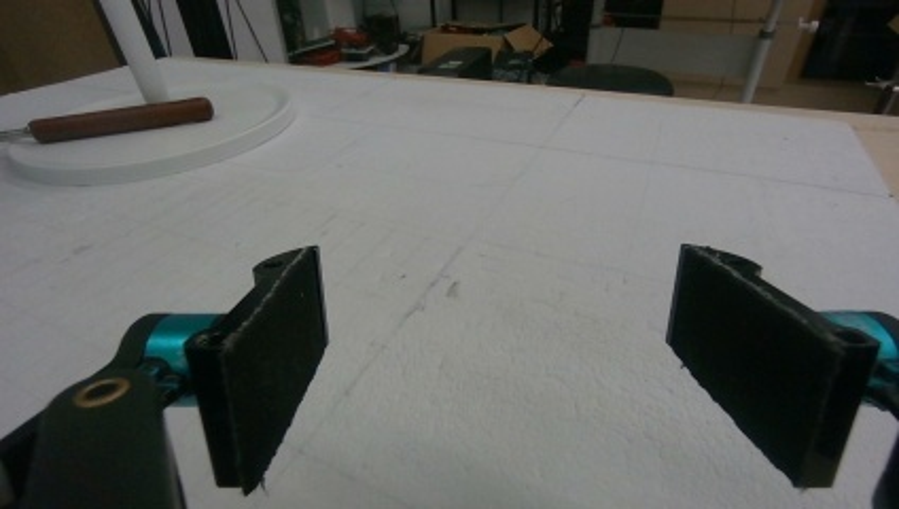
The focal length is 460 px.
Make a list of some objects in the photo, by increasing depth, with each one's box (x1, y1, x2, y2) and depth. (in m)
- white metal pole: [100, 0, 168, 104]; 0.348 m
- brown wooden handle tool: [28, 98, 214, 144]; 0.361 m
- white paper towel holder: [8, 0, 295, 187]; 0.380 m
- black chair: [547, 64, 674, 98]; 1.199 m
- white metal pole: [740, 0, 782, 104]; 1.547 m
- cardboard box: [422, 25, 551, 64]; 2.694 m

